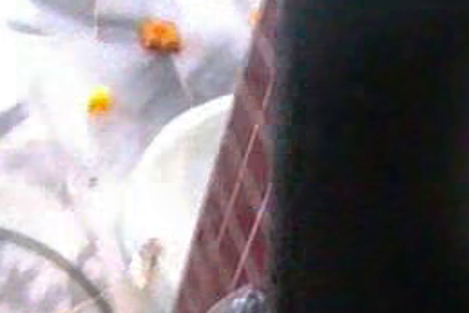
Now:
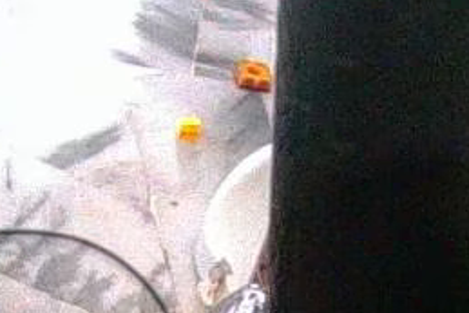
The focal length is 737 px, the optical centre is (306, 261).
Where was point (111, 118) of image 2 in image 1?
[13, 95]
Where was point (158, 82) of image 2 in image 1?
[58, 51]
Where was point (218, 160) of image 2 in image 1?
[133, 130]
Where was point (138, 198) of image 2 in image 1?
[53, 179]
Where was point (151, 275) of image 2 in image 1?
[78, 261]
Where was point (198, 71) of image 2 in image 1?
[100, 35]
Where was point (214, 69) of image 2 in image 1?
[117, 32]
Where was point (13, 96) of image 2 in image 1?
out of view
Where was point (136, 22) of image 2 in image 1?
out of view
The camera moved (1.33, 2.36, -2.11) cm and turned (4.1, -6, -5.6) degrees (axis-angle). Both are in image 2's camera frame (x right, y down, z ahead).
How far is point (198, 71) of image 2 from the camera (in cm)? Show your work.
Same point in image 1: (100, 35)
Lens distortion: small
Corrected for the turn = (100, 35) rotated by (-4.1, 6, 5.6) degrees = (204, 81)
Parallax in y = 81 - 71 = 10 px
Pixels from centre = 81 - 261 = -180 px
Depth = (focal length * move down - pixels from centre * move ahead) / parallax = (737 * 2.36 - (-180) * (-2.11)) / 10 = (1739.32 - 379.8) / 10 = 1359.52 / 10 = 136.0 cm
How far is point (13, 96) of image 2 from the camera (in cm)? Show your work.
Same point in image 1: out of view, so can't triangulate
Depth by eye ~ 115.6 cm
